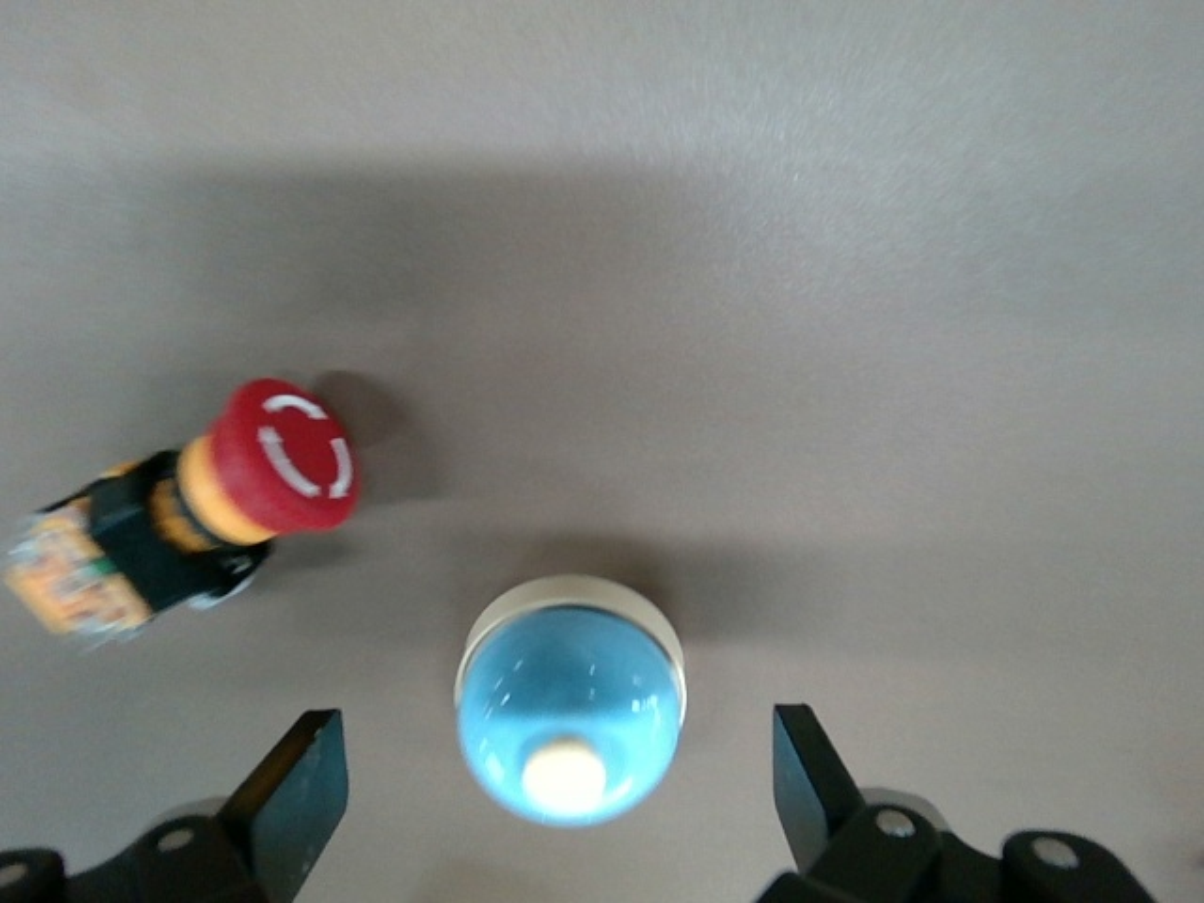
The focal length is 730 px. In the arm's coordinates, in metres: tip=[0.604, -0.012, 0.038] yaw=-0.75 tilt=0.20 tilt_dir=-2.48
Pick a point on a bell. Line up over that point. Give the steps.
Bell: pixel (570, 700)
Going straight down, the gripper lands at: (561, 694)
Gap right in the image ≈ 0.003 m
Gap up in the image ≈ -0.002 m
Image right, in the arm's axes = (cos(yaw), sin(yaw)) = (cos(-0.75), sin(-0.75)) = (0.732, -0.682)
Image up, in the arm's axes = (-sin(yaw), cos(yaw)) = (0.682, 0.732)
Move = gap right × image right + gap up × image up = 0.003 × (0.732, -0.682) + (-0.002) × (0.682, 0.732) = (0.001, -0.004) m
New position = tip + move = (0.604, -0.012) + (0.001, -0.004) = (0.605, -0.016) m
Distance to move = √(0.001² + (-0.004)²) = 0.004 m
Already lined up (within 0.02 m)? 0.004 < 0.02, so yes
